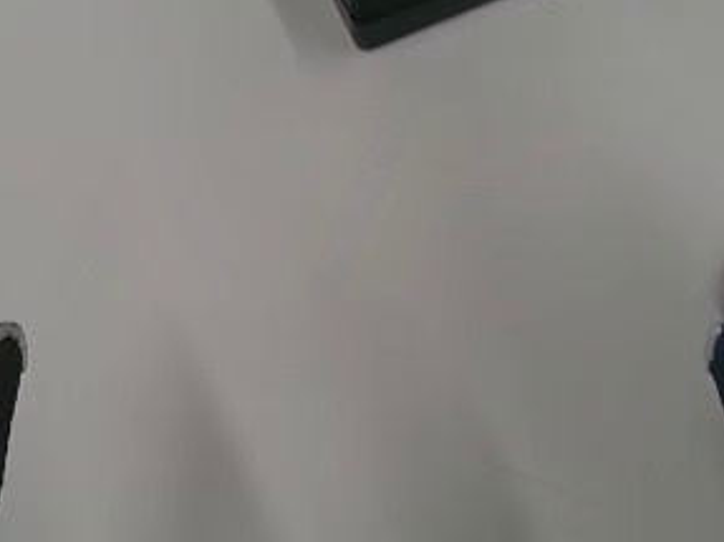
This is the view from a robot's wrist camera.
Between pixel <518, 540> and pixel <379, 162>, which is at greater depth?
Pixel <379, 162>.
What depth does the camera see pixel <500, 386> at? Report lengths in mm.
150 millimetres.
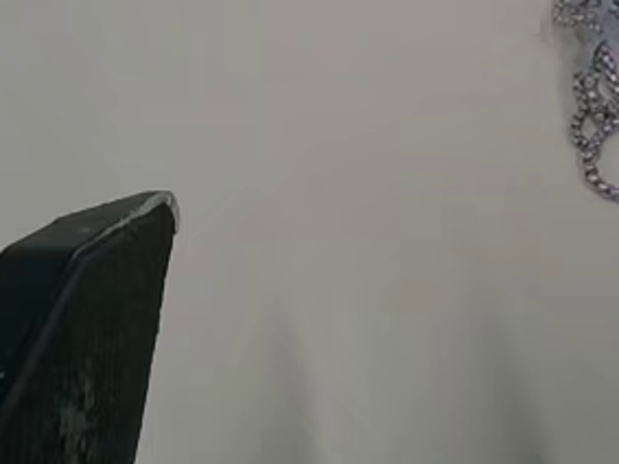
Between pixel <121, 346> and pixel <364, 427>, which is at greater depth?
Pixel <364, 427>.
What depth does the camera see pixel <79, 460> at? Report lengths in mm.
77 millimetres.
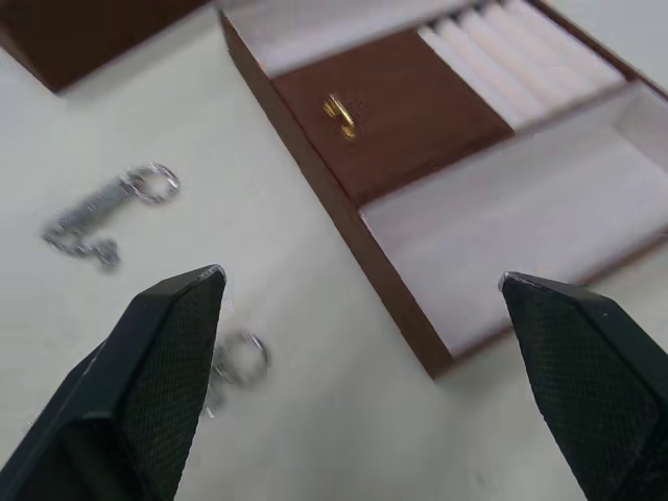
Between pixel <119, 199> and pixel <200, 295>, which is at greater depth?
Pixel <119, 199>.
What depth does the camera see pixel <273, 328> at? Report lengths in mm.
162 millimetres.
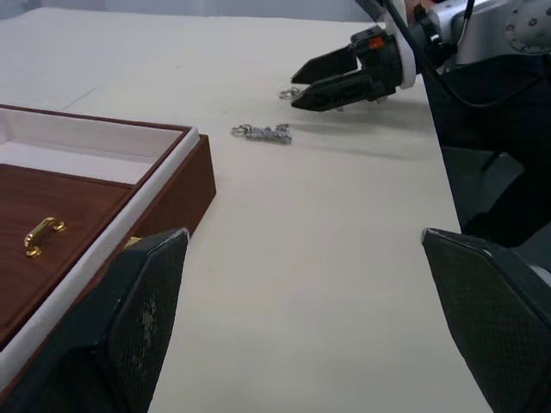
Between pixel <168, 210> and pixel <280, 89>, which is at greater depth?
Pixel <280, 89>.
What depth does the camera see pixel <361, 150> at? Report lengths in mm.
302 millimetres.
